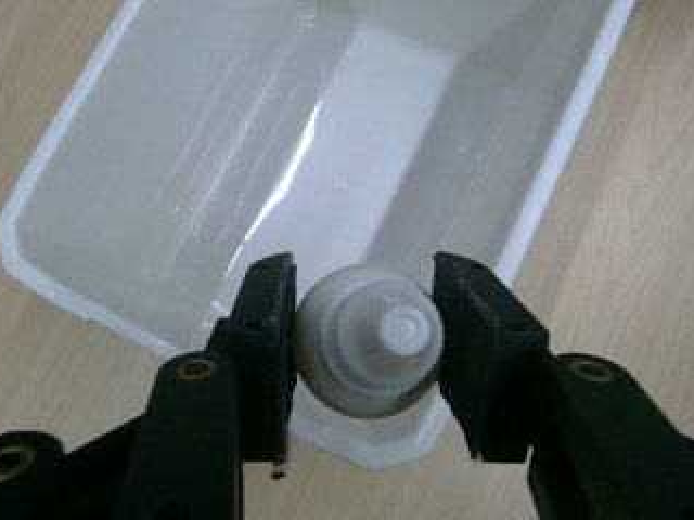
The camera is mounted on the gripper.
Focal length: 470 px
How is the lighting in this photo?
Somewhat dim, with some glare
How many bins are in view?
There is one bin.
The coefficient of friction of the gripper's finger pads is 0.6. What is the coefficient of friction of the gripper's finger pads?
0.6
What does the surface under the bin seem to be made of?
Light wood or wood laminate
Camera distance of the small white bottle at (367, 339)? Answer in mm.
Roughly 79 mm.
